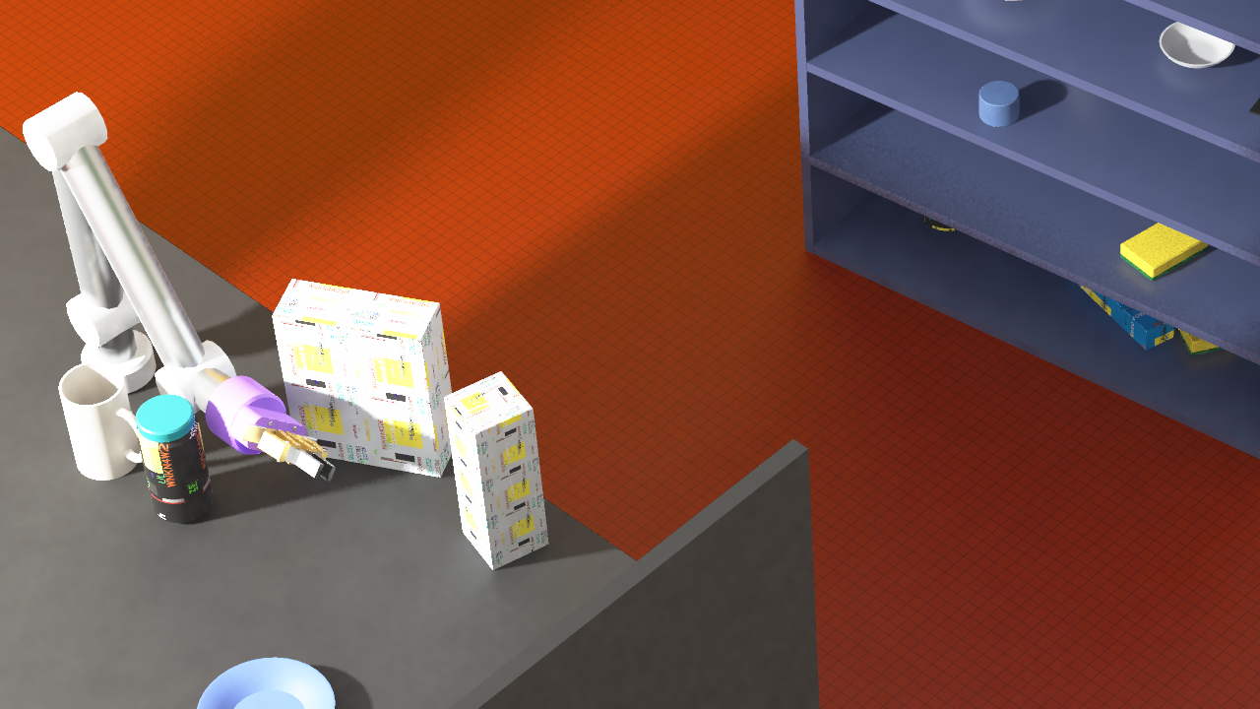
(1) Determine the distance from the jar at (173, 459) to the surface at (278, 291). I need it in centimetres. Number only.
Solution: 163
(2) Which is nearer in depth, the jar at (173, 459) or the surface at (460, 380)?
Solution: jar at (173, 459)
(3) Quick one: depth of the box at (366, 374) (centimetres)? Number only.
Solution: 388
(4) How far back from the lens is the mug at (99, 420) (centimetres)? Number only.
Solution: 392
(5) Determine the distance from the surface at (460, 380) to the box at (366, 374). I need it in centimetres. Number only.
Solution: 144
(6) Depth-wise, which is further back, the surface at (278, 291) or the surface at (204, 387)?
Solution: surface at (278, 291)
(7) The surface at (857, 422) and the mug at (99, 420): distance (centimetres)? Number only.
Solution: 155
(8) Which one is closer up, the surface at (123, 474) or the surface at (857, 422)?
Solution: surface at (123, 474)
